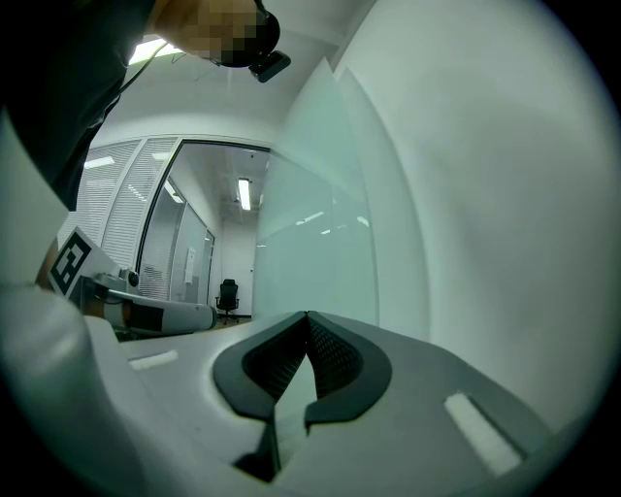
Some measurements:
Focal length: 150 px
**In this image, which is closer: the surface at (222, 281) or the surface at (270, 144)? Use a full sentence.**
In the comparison between the surface at (222, 281) and the surface at (270, 144), the closer to the camera is the surface at (270, 144).

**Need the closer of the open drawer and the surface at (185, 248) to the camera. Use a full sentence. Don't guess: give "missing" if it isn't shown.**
missing

**Point to an office chair. Don't guess: give "missing" if it isn't shown.**
(228, 296)

**Tell me the distance from the camera to the surface at (223, 306). (in m) Use a full sentence.**
From the lens, the surface at (223, 306) is about 2.85 meters away.

